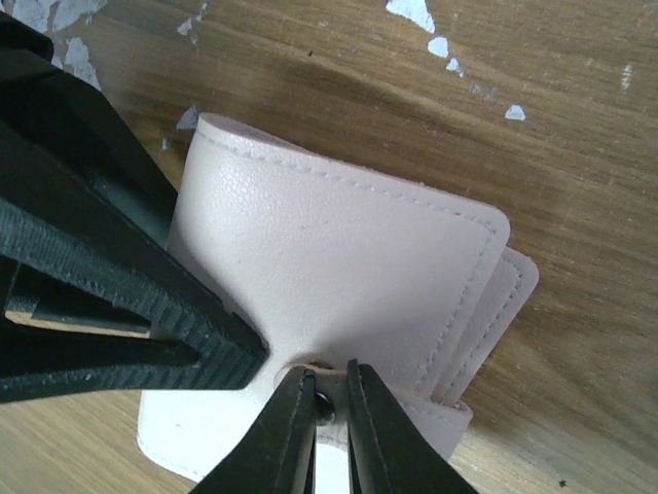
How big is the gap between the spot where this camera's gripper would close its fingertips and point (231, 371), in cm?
2.5

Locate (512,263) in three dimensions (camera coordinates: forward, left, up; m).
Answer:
(0.093, -0.042, -0.004)

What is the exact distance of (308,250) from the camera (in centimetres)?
8.8

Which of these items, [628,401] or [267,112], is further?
[267,112]

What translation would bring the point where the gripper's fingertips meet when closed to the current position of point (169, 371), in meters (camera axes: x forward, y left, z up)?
(0.001, 0.039, 0.003)

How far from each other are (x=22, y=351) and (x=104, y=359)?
0.058 ft

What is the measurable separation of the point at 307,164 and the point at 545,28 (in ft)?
0.191

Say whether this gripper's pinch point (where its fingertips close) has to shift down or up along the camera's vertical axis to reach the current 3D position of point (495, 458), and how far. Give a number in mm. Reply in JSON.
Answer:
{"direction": "down", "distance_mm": 21}

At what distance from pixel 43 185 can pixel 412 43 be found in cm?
8.3

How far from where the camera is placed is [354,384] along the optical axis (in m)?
0.081

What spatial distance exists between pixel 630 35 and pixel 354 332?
0.083m

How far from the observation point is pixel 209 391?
109mm

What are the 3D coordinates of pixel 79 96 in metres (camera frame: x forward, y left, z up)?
(0.094, 0.059, 0.036)

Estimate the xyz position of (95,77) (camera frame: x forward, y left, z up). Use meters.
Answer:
(0.133, 0.079, 0.057)

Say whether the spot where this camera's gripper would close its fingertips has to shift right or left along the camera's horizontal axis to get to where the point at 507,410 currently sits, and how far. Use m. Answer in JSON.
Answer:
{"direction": "right", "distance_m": 0.044}

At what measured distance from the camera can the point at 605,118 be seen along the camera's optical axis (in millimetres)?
83

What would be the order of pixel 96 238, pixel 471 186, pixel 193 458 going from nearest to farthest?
pixel 96 238, pixel 471 186, pixel 193 458

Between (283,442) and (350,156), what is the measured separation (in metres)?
0.070

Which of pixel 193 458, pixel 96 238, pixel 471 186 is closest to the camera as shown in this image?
pixel 96 238

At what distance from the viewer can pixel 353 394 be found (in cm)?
7.8

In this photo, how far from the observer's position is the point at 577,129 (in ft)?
0.278

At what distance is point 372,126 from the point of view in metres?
0.101

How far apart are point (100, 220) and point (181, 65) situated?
65 millimetres

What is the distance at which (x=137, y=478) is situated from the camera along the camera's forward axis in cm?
15.7

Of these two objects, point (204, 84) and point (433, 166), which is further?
point (204, 84)

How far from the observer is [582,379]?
0.092 meters

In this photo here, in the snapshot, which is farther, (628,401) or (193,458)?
(193,458)
